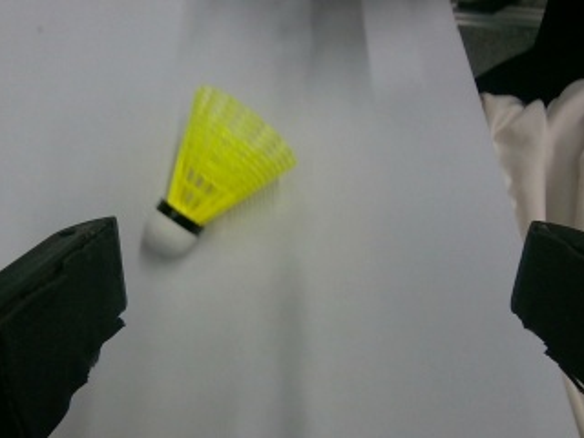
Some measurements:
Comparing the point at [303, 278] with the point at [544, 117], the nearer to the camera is the point at [303, 278].
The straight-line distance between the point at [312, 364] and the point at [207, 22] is 24.5 cm.
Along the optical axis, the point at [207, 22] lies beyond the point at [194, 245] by 7.2 cm.
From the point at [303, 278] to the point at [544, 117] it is 23.7 cm.
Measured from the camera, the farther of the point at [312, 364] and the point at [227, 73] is the point at [227, 73].
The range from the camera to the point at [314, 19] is 30.0 cm.
